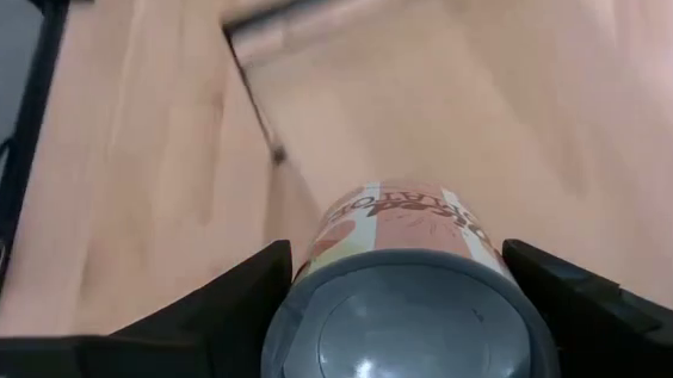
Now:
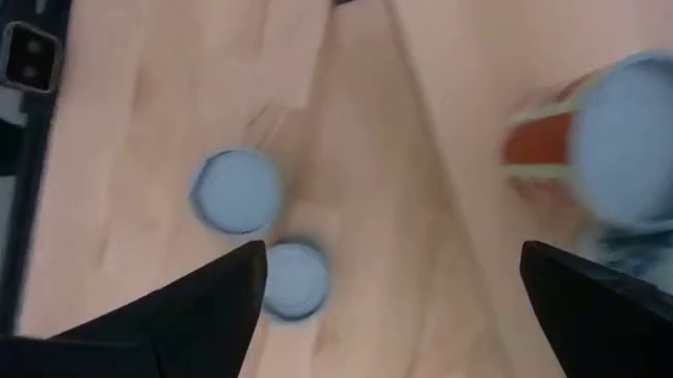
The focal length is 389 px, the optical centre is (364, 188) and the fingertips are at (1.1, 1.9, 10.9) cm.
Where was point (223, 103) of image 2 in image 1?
[175, 274]
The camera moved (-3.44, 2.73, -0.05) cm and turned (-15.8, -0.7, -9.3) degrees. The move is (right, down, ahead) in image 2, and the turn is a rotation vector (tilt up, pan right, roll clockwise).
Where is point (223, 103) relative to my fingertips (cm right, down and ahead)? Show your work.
Match in image 1: (175, 274)
Lens distortion: small
Corrected for the turn = (175, 274) rotated by (15.8, 0.7, 9.3) degrees = (180, 135)
Shift in x = 180 - 223 = -43 px
Pixels from centre = 180 - 364 = -184 px
Depth = (focal length * move right - pixels from centre * move ahead) / shift = (389 * (-3.44) - (-184) * (-0.05)) / (-43) = (-1338.16 - 9.2) / (-43) = -1347.36 / (-43) = 31.3 cm
Right of the camera = (x - centre x) * depth / focal length = (223 - 364) * 31.3 / 389 = -11.3 cm
Down from the camera = (y - centre y) * depth / focal length = (103 - 188) * 31.3 / 389 = -6.8 cm
From the fingertips = (right, down, depth) - fingertips = (-11.3, -6.8, 31.3) - (1.1, 1.9, 10.9) = (-12.4, -8.7, 20.4) cm
Is that point where the fingertips would close? no
